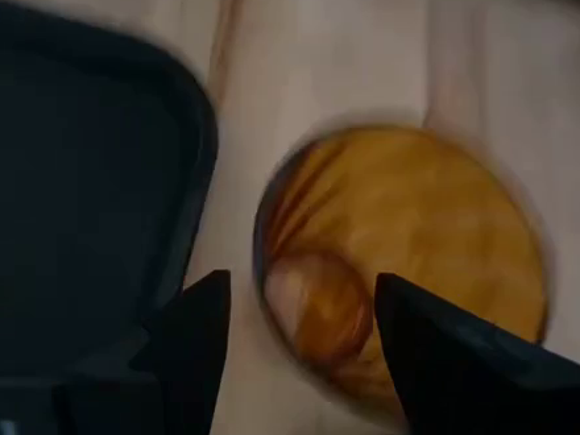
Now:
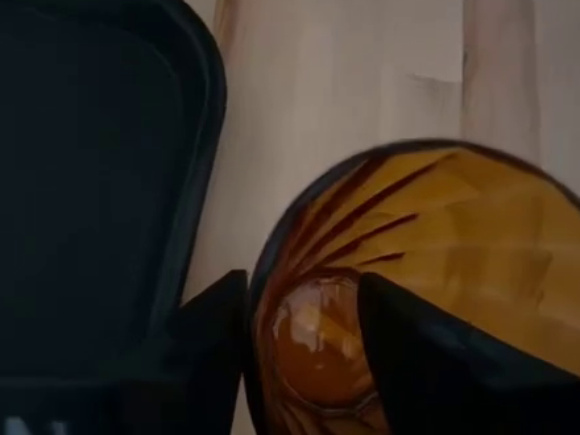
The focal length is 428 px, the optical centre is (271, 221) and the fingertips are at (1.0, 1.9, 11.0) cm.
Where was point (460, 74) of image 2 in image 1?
[424, 109]
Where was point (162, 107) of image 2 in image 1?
[160, 146]
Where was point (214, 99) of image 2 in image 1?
[207, 143]
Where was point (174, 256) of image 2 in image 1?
[170, 267]
